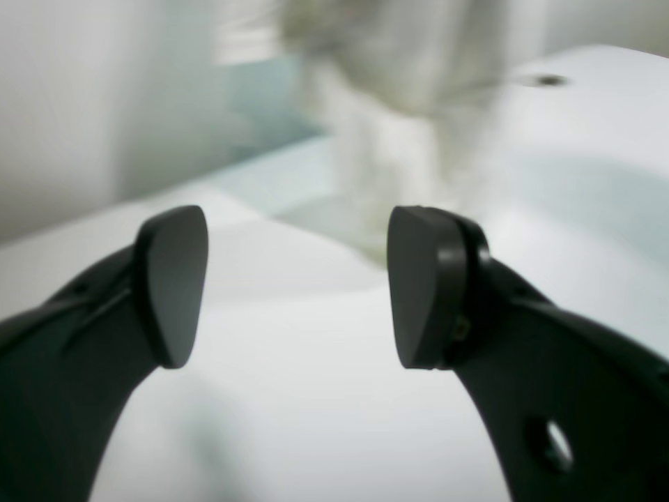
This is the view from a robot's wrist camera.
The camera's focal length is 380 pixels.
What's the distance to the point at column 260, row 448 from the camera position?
approximately 238mm
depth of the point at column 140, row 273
approximately 79mm
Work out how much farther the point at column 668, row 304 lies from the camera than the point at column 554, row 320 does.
approximately 227mm
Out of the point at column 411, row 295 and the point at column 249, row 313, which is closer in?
the point at column 411, row 295
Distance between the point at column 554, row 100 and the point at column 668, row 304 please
approximately 378mm
